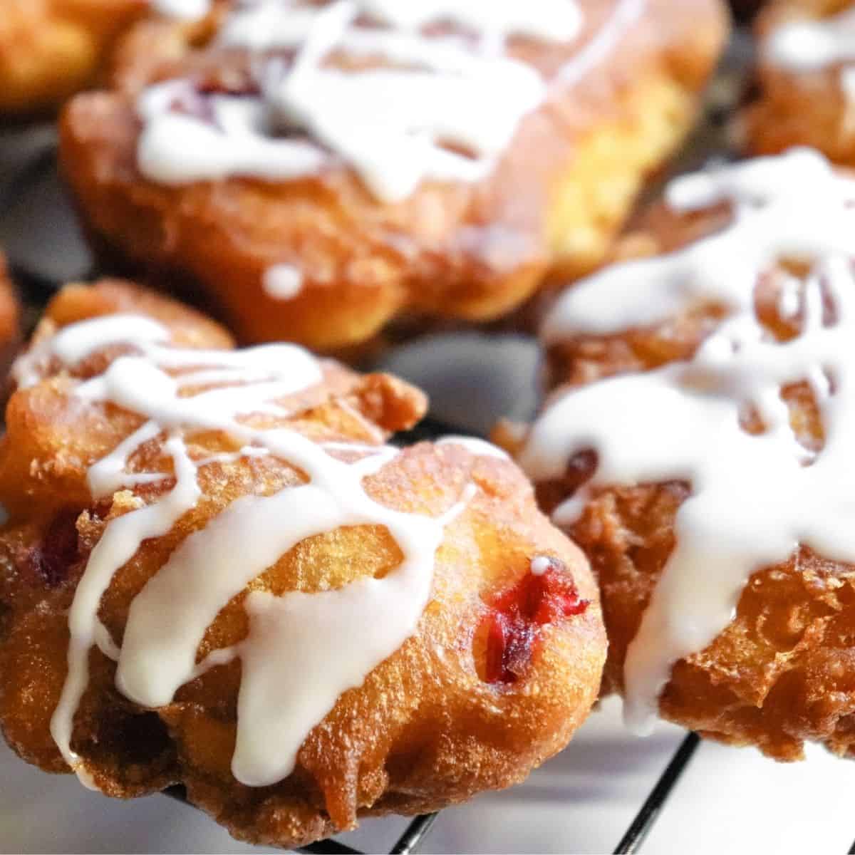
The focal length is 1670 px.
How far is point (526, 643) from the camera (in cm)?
18.6
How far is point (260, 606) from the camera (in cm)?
18.3
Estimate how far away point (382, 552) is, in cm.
18.7
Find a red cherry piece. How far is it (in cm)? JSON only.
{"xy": [526, 620], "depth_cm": 18.9}
